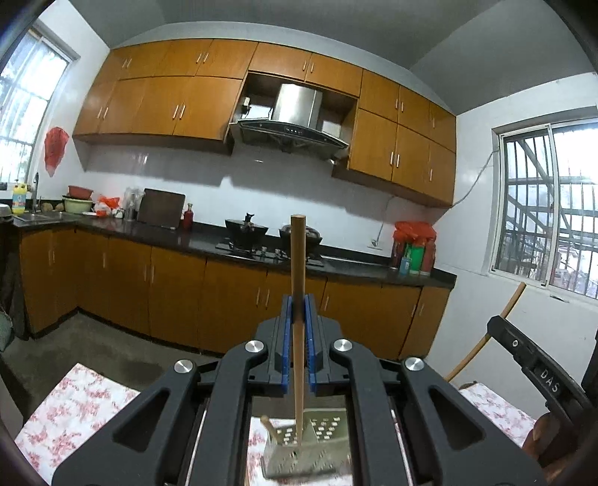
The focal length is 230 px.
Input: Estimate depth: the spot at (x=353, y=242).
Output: 206.1 centimeters
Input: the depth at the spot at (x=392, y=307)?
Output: 156.4 centimeters
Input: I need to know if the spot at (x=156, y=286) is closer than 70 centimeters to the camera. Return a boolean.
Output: false
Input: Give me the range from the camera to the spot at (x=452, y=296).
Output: 164.3 centimeters
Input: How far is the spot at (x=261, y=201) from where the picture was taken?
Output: 188.8 centimeters
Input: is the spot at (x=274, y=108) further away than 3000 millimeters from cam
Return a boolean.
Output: false
